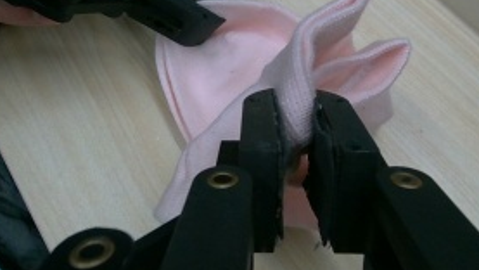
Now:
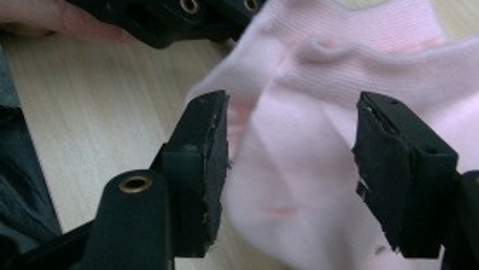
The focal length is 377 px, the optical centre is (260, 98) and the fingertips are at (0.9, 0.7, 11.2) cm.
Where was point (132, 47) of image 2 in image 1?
[60, 35]
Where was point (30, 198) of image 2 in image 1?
out of view
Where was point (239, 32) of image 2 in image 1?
[131, 8]
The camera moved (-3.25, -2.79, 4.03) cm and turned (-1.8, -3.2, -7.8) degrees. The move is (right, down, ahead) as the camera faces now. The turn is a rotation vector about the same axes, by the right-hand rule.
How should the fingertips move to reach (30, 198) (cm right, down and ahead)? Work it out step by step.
In image 1: out of view, so can't triangulate
Depth by eye ≈ 18.2 cm
Right of the camera = (x - centre x) · depth / focal length = (30 - 260) · 18.2 / 377 = -11.1 cm
Down from the camera = (y - centre y) · depth / focal length = (198 - 98) · 18.2 / 377 = 4.8 cm
Offset = (right, down, depth) - fingertips = (-11.1, 4.8, 18.2) - (0.9, 0.7, 11.2) = (-12.0, 4.1, 7.0) cm
Between the fingers? no
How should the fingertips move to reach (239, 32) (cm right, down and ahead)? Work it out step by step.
In image 1: (131, 8)
Lens distortion: small
With the camera's turn undone = (131, 8) rotated by (1.8, 3.2, 7.8) degrees = (167, -18)
Disparity in x = 167 - 239 = -72 px
Pixels from centre = 167 - 260 = -93 px
Depth = (focal length · move right - pixels from centre · move ahead) / disparity = (377 · (-3.25) - (-93) · 4.03) / (-72) = (-1225.25 - (-374.79)) / (-72) = -850.46 / (-72) = 11.8 cm
Right of the camera = (x - centre x) · depth / focal length = (239 - 260) · 11.8 / 377 = -0.7 cm
Down from the camera = (y - centre y) · depth / focal length = (32 - 98) · 11.8 / 377 = -2.1 cm
Offset = (right, down, depth) - fingertips = (-0.7, -2.1, 11.8) - (0.9, 0.7, 11.2) = (-1.6, -2.8, 0.6) cm
Between the fingers? no
